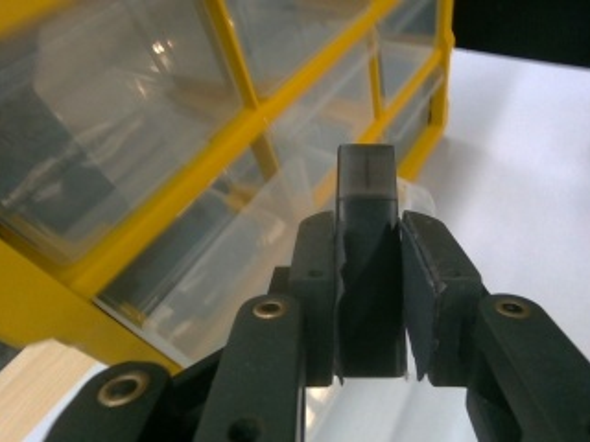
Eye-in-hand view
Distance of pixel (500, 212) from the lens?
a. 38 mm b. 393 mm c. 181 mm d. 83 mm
b
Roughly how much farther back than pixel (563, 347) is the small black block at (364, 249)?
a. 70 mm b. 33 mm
b
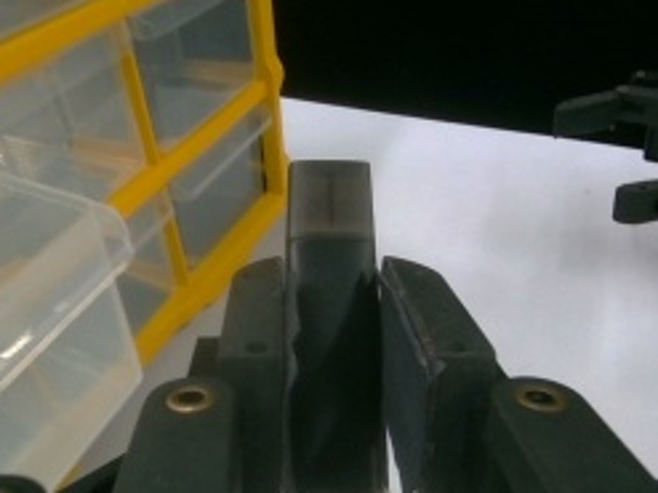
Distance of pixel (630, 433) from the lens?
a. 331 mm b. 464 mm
a
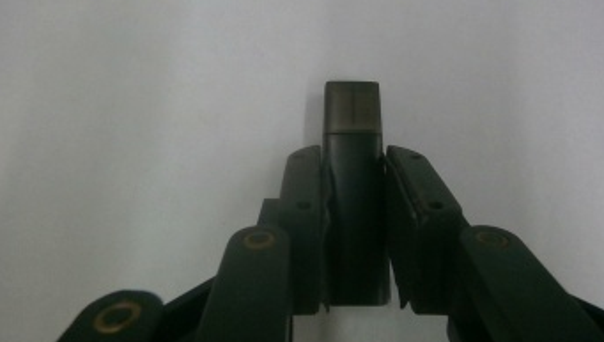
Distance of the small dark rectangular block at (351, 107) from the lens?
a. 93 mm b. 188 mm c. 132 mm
a
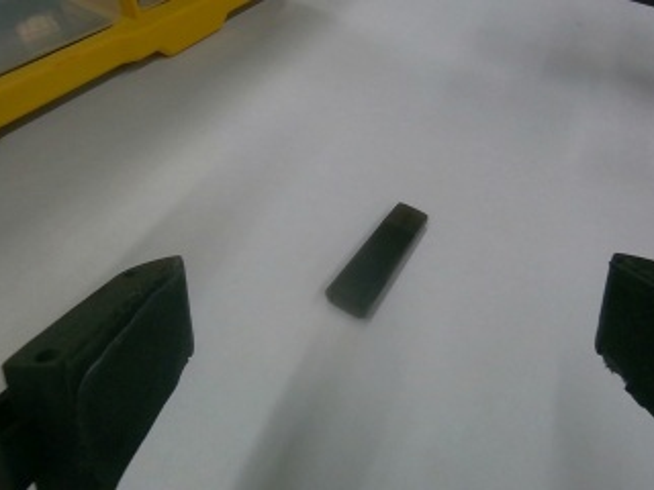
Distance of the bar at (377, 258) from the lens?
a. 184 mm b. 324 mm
a
